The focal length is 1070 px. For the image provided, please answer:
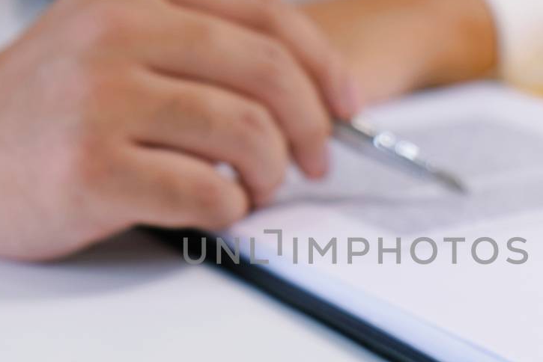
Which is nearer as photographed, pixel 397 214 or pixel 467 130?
pixel 397 214

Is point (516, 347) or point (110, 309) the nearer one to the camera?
point (516, 347)

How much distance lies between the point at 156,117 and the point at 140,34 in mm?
45

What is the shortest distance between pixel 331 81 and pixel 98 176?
15 cm

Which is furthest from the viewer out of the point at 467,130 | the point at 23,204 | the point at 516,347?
the point at 467,130

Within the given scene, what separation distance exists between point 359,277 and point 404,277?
0.02 meters

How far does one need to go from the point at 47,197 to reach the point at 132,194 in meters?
0.04

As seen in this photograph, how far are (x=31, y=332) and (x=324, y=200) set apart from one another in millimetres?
177

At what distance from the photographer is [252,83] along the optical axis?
55 centimetres

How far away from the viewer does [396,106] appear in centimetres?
79

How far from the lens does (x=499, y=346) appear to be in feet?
1.22

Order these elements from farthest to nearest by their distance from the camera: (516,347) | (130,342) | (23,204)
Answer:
(23,204), (130,342), (516,347)

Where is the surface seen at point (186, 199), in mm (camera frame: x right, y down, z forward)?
(-41, 9, 522)

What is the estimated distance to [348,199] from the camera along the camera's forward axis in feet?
1.87

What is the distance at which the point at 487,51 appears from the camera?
33.6 inches

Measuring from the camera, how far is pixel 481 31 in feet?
2.79

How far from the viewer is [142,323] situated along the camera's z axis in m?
0.47

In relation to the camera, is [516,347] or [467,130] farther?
[467,130]

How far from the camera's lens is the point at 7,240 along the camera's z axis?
0.54 meters

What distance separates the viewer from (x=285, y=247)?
50 centimetres

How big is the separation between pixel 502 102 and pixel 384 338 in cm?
38

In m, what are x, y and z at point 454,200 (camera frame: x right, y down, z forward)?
(0.10, 0.01, 0.56)

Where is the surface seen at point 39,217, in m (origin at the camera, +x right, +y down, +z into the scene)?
(-0.11, 0.02, 0.53)
